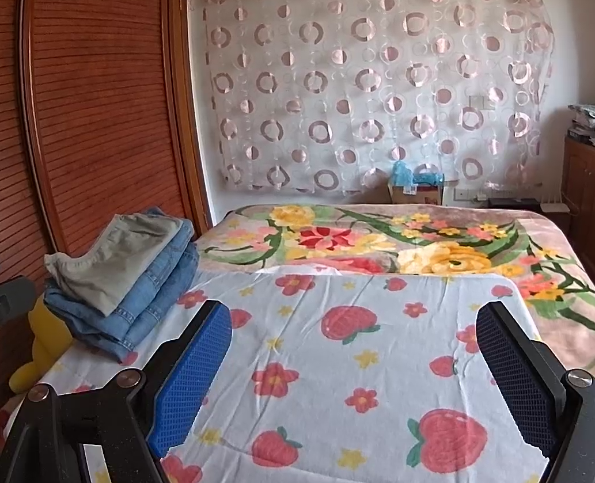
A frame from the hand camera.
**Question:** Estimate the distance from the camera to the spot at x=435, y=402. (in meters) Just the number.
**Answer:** 0.34

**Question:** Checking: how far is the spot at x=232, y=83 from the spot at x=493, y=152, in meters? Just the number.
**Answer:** 1.71

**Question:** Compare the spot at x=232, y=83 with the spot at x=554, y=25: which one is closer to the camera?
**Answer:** spot at x=554, y=25

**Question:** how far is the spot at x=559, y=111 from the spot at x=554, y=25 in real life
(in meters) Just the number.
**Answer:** 0.54

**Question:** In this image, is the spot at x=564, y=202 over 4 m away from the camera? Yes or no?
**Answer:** No

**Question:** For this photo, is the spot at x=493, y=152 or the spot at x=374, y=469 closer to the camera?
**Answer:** spot at x=374, y=469

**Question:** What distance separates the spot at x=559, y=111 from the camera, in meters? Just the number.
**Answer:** 1.65

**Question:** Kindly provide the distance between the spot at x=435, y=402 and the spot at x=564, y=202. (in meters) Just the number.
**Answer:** 2.12

